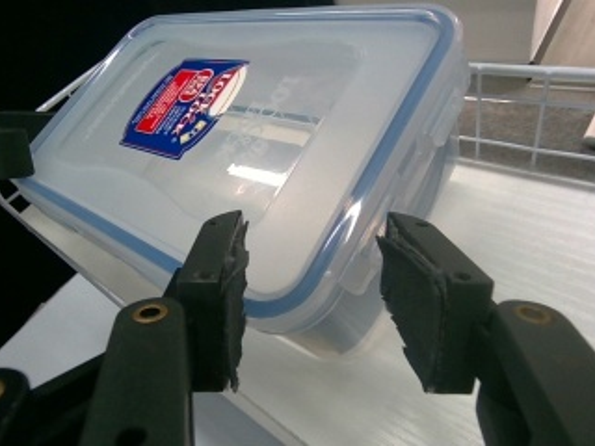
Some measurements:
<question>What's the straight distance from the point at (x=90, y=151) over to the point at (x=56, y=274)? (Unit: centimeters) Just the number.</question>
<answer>127.1</answer>
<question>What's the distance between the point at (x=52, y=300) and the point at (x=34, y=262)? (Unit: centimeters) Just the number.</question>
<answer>82.1</answer>
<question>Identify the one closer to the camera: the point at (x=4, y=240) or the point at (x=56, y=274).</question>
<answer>point at (x=4, y=240)</answer>
